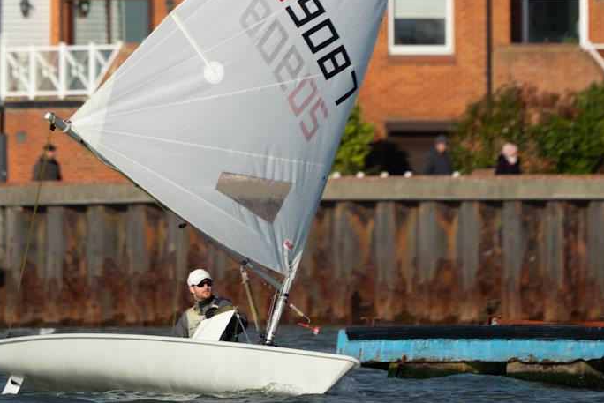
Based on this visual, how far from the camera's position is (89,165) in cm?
3493

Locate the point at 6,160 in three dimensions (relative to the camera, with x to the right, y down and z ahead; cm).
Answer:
(-643, -90, 3558)

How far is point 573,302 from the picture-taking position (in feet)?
85.3

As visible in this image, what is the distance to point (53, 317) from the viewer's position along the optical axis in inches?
1059

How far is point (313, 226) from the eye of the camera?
26393mm

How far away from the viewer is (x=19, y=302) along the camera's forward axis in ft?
89.1

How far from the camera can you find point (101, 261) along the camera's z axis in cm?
2697

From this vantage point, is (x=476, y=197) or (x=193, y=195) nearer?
(x=193, y=195)

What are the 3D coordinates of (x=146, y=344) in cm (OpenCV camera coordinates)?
(-166, 153, 1745)

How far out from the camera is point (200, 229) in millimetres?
17694

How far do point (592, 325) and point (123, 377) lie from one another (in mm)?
5950

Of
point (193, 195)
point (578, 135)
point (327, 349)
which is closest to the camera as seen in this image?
point (193, 195)

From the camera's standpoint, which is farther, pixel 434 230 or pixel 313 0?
pixel 434 230

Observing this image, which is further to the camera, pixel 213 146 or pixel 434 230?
pixel 434 230

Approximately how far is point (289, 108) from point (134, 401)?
3692mm

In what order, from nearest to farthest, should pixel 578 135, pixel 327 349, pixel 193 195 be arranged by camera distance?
pixel 193 195 → pixel 327 349 → pixel 578 135

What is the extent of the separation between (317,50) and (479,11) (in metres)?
16.4

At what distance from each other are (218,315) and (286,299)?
837 millimetres

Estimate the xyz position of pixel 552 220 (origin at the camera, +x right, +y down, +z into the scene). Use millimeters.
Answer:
(4006, 297, 26220)

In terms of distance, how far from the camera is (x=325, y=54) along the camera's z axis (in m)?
18.6

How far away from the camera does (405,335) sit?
2015 centimetres

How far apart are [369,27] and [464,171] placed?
12.6m

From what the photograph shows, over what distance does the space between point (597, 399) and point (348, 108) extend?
4.36m
